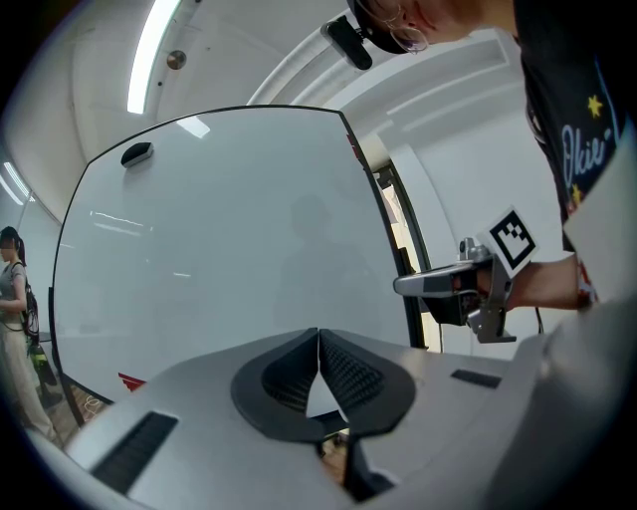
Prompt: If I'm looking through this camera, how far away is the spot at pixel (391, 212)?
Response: 38.8 cm

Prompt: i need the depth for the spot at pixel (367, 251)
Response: 32.3 cm

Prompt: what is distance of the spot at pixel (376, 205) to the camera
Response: 36.3 cm

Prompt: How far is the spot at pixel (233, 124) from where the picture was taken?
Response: 30.1 cm

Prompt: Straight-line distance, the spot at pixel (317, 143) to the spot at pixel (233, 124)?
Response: 24.4 cm

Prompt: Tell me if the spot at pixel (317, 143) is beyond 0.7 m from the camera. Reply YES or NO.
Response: NO

